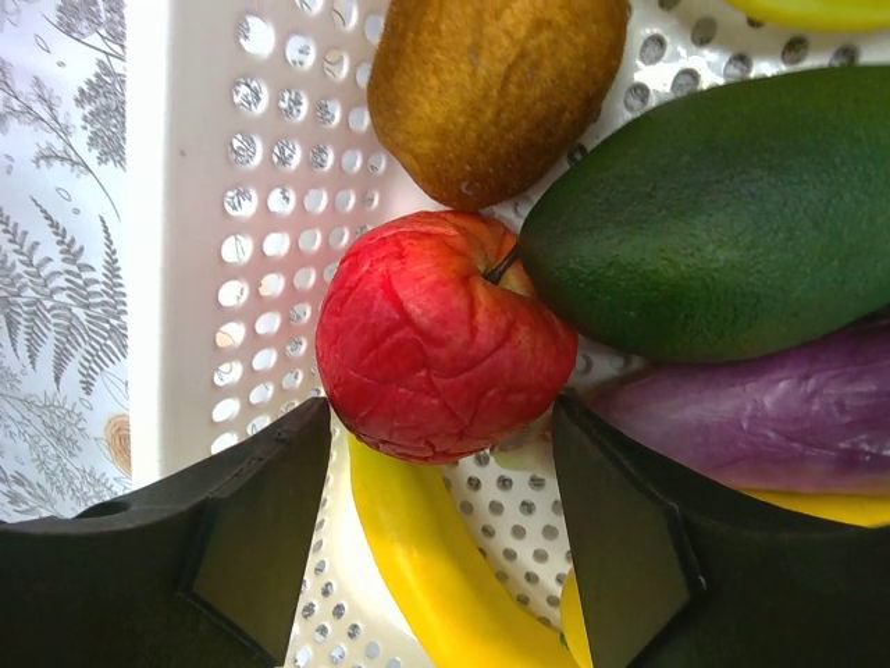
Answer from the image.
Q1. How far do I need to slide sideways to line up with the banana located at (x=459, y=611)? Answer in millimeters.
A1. 6 mm right.

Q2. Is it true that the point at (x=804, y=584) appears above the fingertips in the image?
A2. No.

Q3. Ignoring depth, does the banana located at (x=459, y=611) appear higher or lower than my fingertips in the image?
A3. Lower.

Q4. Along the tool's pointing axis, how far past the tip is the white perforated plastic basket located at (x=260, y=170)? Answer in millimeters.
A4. 29 mm.

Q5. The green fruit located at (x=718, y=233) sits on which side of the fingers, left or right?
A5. Right.

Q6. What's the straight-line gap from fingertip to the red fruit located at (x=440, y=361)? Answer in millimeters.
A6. 36 mm.

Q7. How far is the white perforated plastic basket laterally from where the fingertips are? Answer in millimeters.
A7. 41 mm left.

